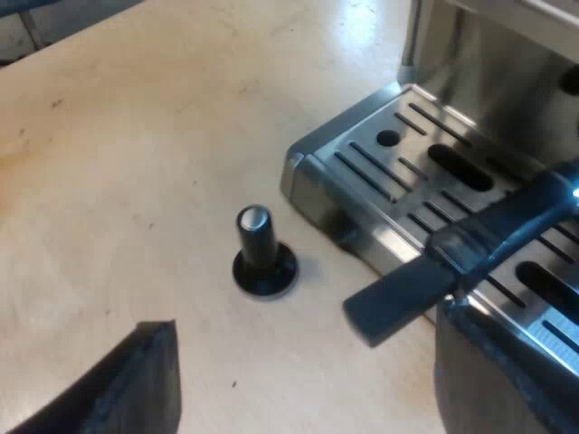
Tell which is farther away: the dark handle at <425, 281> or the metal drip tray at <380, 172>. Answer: The metal drip tray
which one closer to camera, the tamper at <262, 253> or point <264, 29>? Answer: The tamper at <262, 253>
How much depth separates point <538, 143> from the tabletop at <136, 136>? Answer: 0.144 metres
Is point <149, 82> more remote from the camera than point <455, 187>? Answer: Yes
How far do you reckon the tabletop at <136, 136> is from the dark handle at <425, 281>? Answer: 0.384 metres
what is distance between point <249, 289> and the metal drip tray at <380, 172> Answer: 0.131 metres
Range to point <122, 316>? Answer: 0.418 metres
